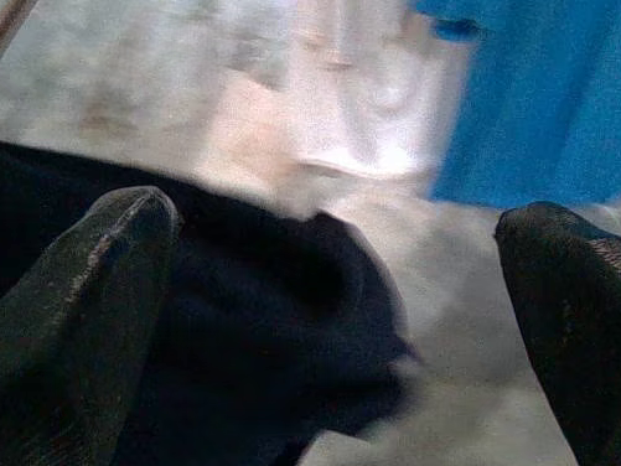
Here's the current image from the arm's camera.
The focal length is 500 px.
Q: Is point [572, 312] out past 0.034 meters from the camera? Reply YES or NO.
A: YES.
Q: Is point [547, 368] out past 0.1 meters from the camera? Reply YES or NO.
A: NO.
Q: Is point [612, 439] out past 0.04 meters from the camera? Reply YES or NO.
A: YES.
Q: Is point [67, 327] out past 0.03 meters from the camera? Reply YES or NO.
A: YES.
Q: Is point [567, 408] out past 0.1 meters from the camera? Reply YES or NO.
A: NO.
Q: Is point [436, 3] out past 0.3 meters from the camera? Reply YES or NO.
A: YES.
